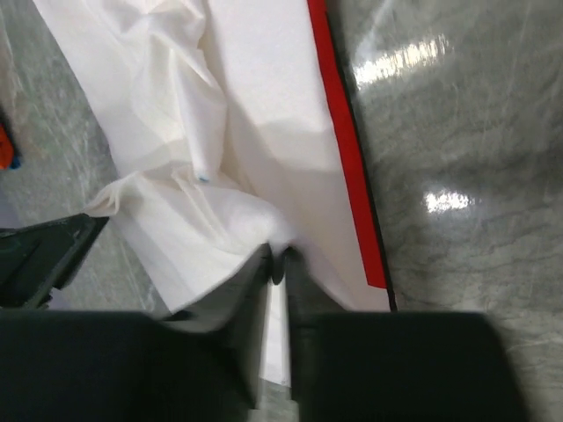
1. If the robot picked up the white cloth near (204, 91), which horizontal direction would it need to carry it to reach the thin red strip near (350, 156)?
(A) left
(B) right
B
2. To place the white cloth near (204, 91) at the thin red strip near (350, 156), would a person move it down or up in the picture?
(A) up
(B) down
B
